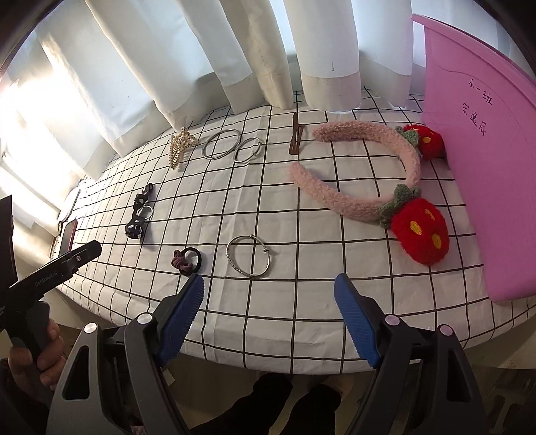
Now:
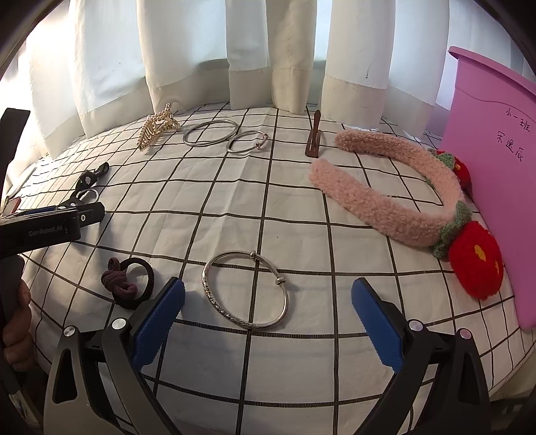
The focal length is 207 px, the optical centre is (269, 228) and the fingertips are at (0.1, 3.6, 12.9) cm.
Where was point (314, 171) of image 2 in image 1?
[290, 172]
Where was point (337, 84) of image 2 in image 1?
[310, 81]
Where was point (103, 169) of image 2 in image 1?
[149, 188]
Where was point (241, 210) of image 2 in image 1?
[245, 208]
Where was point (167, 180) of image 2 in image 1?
[198, 192]
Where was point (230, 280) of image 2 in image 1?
[240, 252]
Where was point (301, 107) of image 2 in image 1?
[289, 102]
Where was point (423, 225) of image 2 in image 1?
[360, 208]
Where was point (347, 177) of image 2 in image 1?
[307, 176]
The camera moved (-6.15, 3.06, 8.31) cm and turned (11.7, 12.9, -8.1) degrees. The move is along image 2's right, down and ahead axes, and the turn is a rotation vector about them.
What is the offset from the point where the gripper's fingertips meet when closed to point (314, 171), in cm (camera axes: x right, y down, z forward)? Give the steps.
Match in image 1: (290, 172)
Lens distortion: small
Corrected for the turn = (290, 172) rotated by (-11.7, -12.9, 8.1) degrees = (248, 216)
Disparity in x = 248 - 314 = -66 px
Pixels from centre = 248 - 269 = -21 px
Depth = (focal length * move right - pixels from centre * move ahead) / disparity = (207 * (-6.15) - (-21) * 8.31) / (-66) = (-1273.05 - (-174.51)) / (-66) = -1098.54 / (-66) = 16.6 cm
Right of the camera: about 3.8 cm
Down from the camera: about -4.8 cm
Offset = (right, down, depth) - fingertips = (3.8, -4.8, 16.6) - (0.1, 3.6, 12.9) = (3.7, -8.4, 3.7) cm
Would closing now pinch that exact spot? no
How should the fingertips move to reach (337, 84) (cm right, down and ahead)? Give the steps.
Match in image 1: (310, 81)
Lens distortion: noticeable, but triangulation still works here
Corrected for the turn = (310, 81) rotated by (-11.7, -12.9, 8.1) degrees = (276, 143)
Disparity in x = 276 - 337 = -61 px
Pixels from centre = 276 - 269 = 7 px
Depth = (focal length * move right - pixels from centre * move ahead) / disparity = (207 * (-6.15) - 7 * 8.31) / (-61) = (-1273.05 - 58.17) / (-61) = -1331.22 / (-61) = 21.8 cm
Right of the camera: about 9.2 cm
Down from the camera: about -19.4 cm
Offset = (right, down, depth) - fingertips = (9.2, -19.4, 21.8) - (0.1, 3.6, 12.9) = (9.1, -23.0, 8.9) cm
Would closing now pinch that exact spot? no
